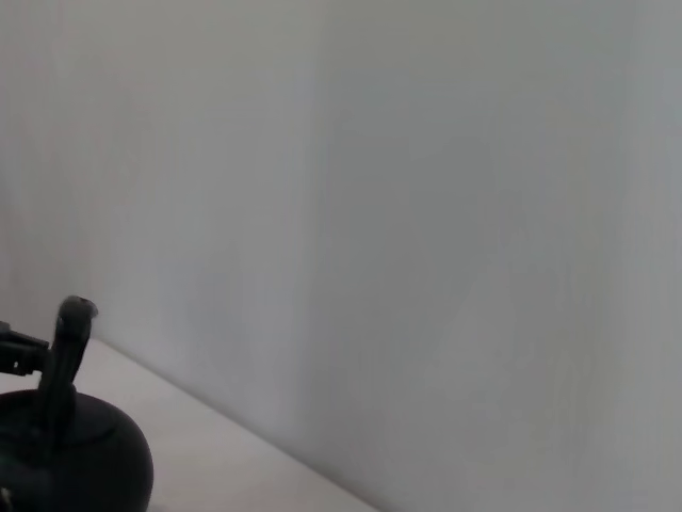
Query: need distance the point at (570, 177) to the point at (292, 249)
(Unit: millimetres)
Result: Approximately 256mm.
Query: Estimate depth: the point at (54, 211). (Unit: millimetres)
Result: Approximately 906mm.
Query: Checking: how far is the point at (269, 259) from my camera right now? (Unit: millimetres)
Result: Approximately 577mm.
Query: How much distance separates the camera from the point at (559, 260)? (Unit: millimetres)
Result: Approximately 378mm.
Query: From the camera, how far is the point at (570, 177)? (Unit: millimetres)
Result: Approximately 366mm.
